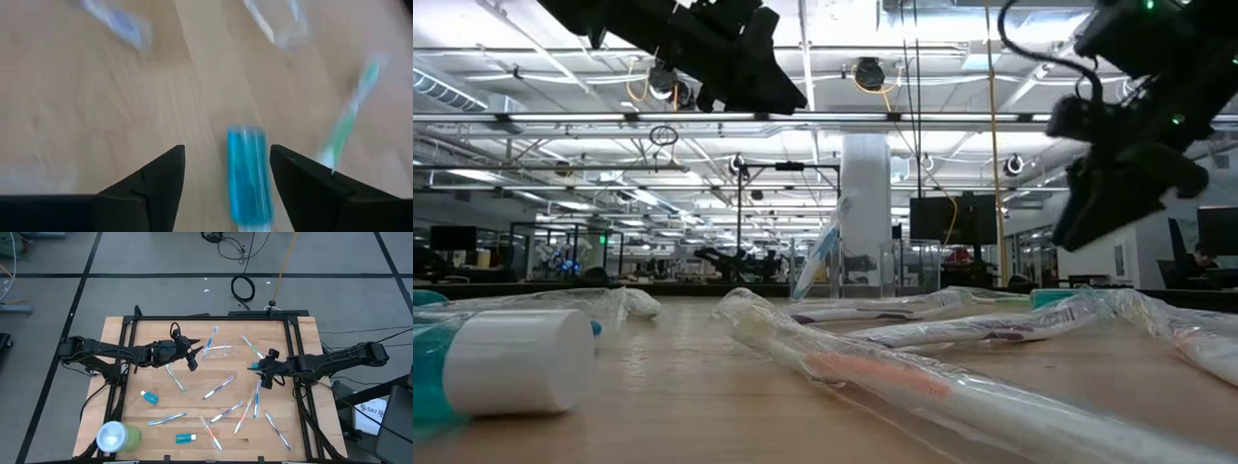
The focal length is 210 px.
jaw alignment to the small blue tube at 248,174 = Right: 0.8 inches, down: 1.5 inches.
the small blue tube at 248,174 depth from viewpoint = 6.1 inches.
